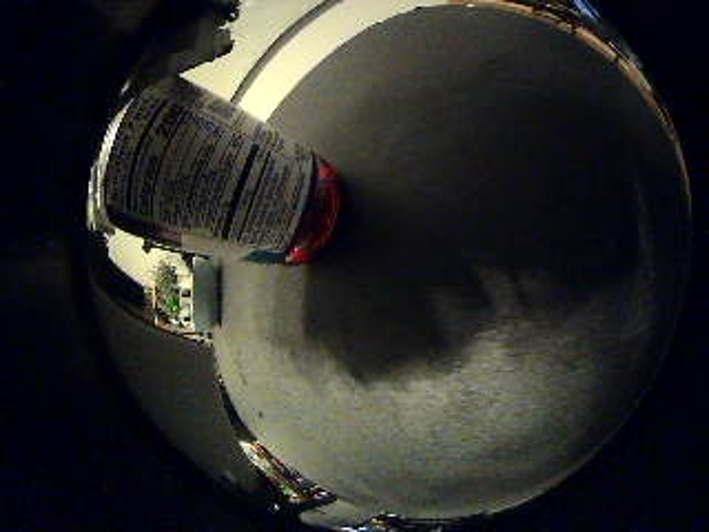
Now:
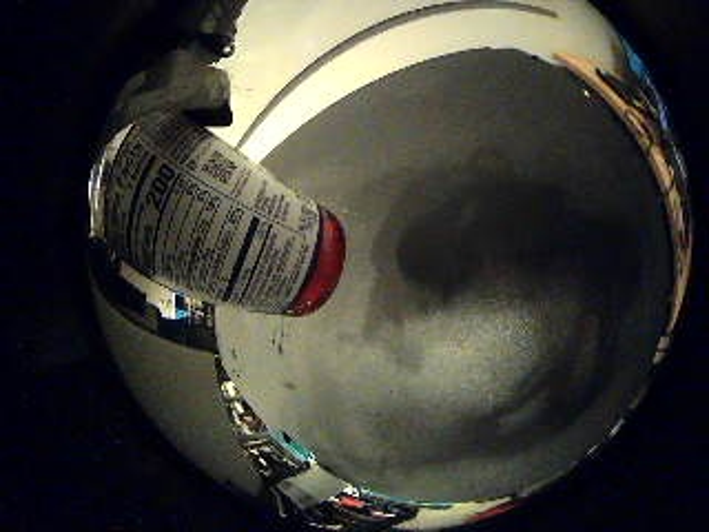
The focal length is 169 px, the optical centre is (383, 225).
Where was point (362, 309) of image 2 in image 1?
[264, 319]
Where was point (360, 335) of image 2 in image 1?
[269, 349]
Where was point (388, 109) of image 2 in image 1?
[285, 117]
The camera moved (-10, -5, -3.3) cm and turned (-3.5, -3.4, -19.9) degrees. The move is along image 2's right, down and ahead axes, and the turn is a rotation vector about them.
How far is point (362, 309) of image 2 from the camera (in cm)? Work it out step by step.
Same point in image 1: (264, 319)
Lens distortion: too large to triangulate
Depth by eye ≈ 16.5 cm
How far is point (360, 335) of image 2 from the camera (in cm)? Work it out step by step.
Same point in image 1: (269, 349)
Lens distortion: too large to triangulate
Depth by eye ≈ 15.4 cm
